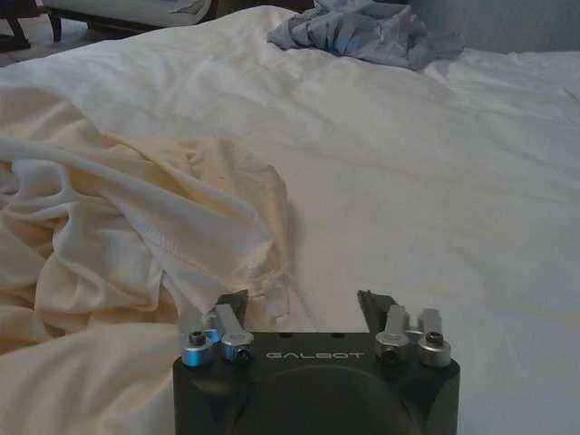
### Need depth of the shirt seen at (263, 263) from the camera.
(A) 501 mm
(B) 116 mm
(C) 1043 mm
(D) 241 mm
(D) 241 mm

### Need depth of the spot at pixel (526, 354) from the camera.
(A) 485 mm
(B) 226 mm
(B) 226 mm

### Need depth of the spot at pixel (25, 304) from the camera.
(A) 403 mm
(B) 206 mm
(B) 206 mm

